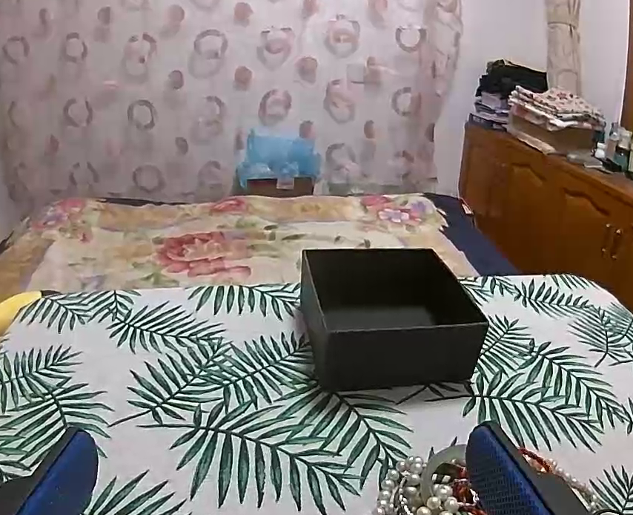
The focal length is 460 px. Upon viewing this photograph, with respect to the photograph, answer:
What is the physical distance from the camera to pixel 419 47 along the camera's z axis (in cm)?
206.1

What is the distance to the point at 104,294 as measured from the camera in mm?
440

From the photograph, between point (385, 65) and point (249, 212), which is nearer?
point (249, 212)

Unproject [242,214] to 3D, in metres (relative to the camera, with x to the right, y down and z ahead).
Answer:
(-0.235, -0.141, 1.451)

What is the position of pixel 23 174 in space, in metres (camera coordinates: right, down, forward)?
(-1.482, -0.459, 1.962)

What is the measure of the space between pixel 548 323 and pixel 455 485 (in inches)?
10.60

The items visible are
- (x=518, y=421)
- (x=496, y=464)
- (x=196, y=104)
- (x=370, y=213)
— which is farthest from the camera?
(x=196, y=104)

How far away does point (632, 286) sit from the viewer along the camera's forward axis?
125.1cm

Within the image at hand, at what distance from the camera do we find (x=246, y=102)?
208.8cm

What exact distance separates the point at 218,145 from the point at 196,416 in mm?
1985

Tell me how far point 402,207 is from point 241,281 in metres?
0.741

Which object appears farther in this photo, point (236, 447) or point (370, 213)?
point (370, 213)

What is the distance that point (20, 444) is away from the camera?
254mm

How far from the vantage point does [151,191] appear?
2.150 meters

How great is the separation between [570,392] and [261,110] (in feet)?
6.617

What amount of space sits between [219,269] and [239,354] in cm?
78.2

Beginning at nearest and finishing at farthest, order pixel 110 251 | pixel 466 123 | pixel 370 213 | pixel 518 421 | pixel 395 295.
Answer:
1. pixel 518 421
2. pixel 395 295
3. pixel 110 251
4. pixel 370 213
5. pixel 466 123

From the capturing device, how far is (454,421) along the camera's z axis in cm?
31.2

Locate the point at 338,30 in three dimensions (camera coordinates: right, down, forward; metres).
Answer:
(0.120, -1.093, 2.007)

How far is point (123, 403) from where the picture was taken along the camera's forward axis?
11.99 inches

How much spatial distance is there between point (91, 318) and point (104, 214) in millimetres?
1113

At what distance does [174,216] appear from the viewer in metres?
1.433

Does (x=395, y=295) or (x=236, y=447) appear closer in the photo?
(x=236, y=447)
